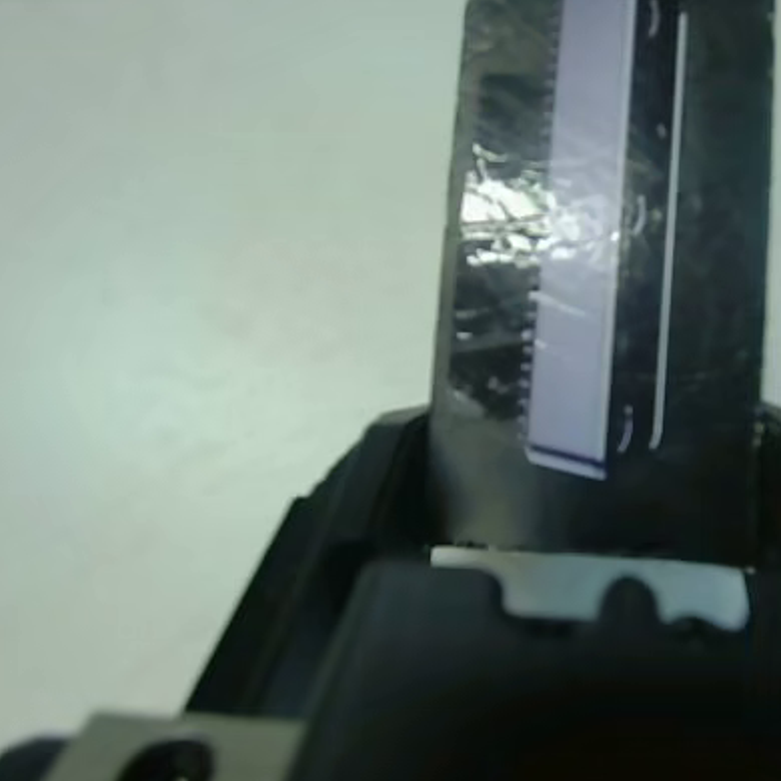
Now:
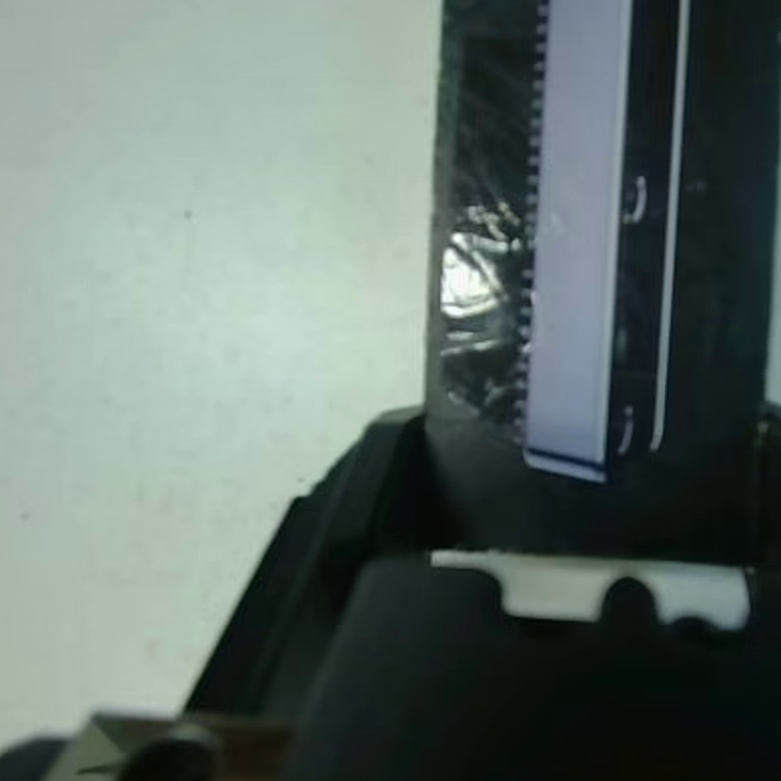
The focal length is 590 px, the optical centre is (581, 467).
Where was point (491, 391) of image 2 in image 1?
moved
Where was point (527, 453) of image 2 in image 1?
moved
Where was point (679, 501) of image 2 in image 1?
moved
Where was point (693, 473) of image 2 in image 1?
moved
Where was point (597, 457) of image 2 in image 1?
moved
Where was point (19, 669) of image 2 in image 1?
[90, 364]
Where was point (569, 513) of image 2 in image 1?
moved
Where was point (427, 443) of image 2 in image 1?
on the gripper
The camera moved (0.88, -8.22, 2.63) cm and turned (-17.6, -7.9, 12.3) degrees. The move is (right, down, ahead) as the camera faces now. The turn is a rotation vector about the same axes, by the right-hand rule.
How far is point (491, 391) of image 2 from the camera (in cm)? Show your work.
Match in image 1: it moved, so can't triangulate
Depth by eye: about 10.5 cm
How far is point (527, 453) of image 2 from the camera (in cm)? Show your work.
Match in image 1: it moved, so can't triangulate
Depth by eye: about 10.5 cm
